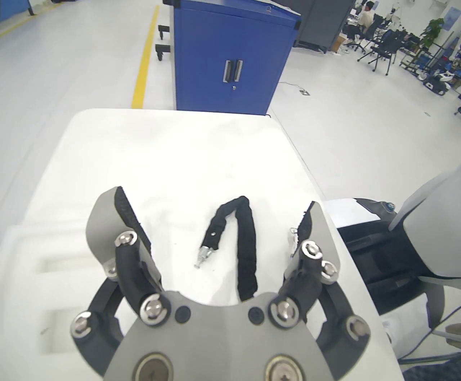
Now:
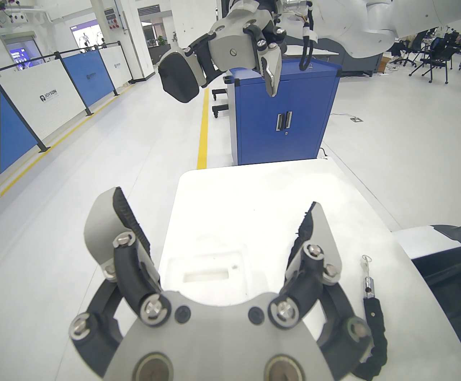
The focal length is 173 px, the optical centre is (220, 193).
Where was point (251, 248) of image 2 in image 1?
[160, 218]
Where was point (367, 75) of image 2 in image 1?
[322, 52]
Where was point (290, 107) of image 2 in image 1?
[241, 55]
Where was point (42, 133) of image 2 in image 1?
out of view
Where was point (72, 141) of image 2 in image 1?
out of view
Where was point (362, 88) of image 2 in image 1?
[315, 63]
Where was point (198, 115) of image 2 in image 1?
[139, 52]
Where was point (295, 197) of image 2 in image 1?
[228, 157]
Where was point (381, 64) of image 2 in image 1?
[336, 43]
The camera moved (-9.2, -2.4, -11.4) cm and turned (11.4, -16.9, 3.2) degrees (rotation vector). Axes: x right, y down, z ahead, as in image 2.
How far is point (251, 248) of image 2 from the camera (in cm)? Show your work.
Same point in image 1: (160, 218)
Lens distortion: small
Corrected for the turn = (160, 218) rotated by (-11.4, 16.9, -3.2) degrees = (214, 254)
Disparity in x = 214 - 251 = -37 px
Pixels from centre = 214 - 220 = -6 px
Depth = (focal length × move right - pixels from centre × move ahead) / disparity = (173 × (-9.2) - (-6) × (-11.4)) / (-37) = (-1591.6 - 68.4) / (-37) = -1660 / (-37) = 44.9 cm
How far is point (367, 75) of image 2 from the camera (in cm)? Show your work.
Same point in image 1: (322, 52)
Lens distortion: too large to triangulate
Depth ≈ 358.9 cm
